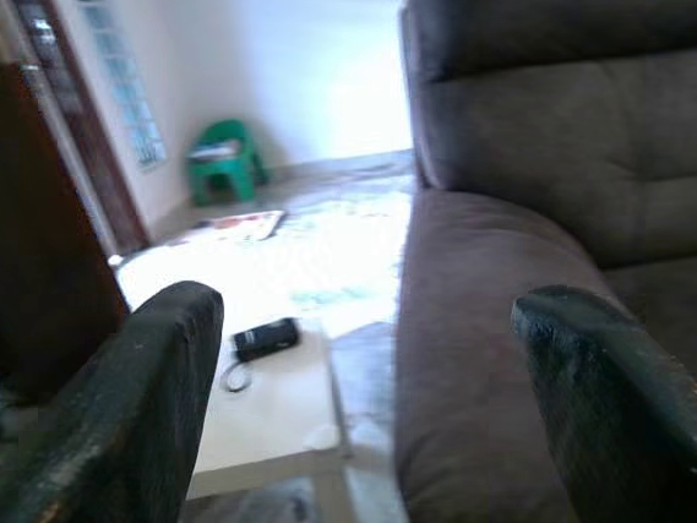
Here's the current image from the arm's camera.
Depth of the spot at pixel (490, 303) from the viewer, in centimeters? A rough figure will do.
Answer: Approx. 48 cm.
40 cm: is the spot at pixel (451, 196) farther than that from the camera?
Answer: Yes.
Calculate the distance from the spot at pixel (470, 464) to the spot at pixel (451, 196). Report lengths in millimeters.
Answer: Approx. 543 mm.
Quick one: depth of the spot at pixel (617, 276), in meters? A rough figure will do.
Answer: Approx. 0.78 m.
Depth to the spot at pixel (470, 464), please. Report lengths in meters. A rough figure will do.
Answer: Approx. 0.34 m.
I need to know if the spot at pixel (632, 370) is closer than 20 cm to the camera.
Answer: Yes.
